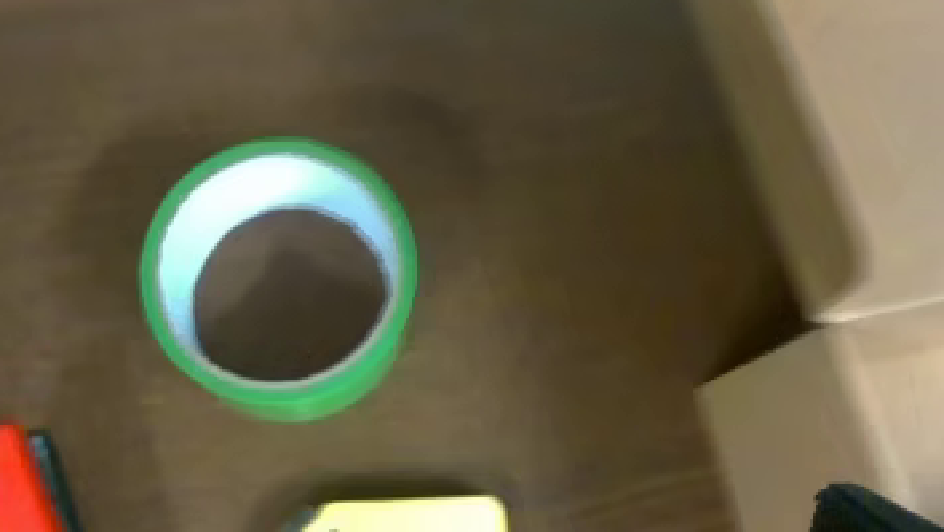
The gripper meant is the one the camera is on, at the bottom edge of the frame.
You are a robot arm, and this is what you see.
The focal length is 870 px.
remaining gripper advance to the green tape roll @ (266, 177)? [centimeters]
~21.3cm
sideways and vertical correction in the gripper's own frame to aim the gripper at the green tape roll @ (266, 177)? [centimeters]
4.5cm to the left / 4.9cm down
